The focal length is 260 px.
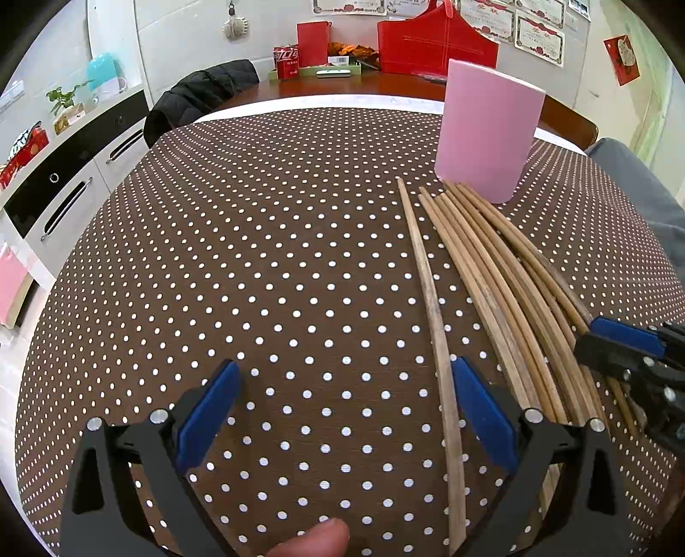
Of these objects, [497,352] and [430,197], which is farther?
[430,197]

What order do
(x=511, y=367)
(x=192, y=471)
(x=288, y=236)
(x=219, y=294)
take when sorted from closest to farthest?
(x=192, y=471)
(x=511, y=367)
(x=219, y=294)
(x=288, y=236)

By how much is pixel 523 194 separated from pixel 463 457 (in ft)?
0.786

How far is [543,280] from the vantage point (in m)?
0.143

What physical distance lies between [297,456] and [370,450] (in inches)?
1.24

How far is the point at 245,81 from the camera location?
594 mm

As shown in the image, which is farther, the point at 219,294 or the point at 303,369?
the point at 219,294

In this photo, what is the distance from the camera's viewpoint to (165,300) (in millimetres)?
142

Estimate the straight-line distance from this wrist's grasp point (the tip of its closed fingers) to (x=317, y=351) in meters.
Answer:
0.015

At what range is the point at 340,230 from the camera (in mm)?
173

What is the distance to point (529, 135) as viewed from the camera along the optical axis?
142 millimetres

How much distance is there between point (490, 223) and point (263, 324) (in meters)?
0.173

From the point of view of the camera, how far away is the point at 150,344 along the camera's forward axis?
0.123 meters

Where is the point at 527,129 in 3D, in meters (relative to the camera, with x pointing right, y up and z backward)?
(0.137, 0.118, -0.136)

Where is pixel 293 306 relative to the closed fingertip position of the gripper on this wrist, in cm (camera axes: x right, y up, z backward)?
(-2.8, 2.5, -1.0)

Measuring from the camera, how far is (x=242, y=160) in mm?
239

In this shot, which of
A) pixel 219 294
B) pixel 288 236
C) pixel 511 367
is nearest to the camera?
pixel 511 367

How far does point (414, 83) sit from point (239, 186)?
0.624m

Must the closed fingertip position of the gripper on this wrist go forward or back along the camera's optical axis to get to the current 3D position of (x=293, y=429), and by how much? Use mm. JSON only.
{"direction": "back", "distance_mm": 28}

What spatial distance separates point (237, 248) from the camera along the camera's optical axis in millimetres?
166

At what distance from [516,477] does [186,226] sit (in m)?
0.239

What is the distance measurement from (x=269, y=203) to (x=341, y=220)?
61 millimetres

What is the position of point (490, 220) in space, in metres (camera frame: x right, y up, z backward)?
(0.110, 0.050, -0.174)

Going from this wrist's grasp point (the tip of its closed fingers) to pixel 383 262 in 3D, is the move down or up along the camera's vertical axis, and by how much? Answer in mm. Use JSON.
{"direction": "up", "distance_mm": 50}

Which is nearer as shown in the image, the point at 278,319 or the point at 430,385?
the point at 430,385

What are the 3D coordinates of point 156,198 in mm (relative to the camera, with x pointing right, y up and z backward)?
(-194, 91, -210)

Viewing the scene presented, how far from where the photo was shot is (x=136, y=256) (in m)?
0.166
